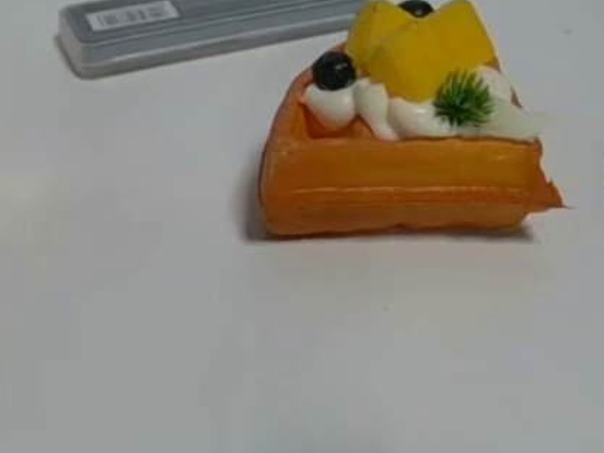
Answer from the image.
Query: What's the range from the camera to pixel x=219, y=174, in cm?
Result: 32.3 cm
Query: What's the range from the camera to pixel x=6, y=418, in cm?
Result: 23.7 cm
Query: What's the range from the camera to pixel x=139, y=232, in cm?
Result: 29.7 cm
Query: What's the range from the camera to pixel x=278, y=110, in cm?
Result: 32.1 cm
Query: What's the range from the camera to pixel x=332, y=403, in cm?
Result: 25.1 cm
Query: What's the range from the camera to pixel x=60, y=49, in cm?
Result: 37.8 cm
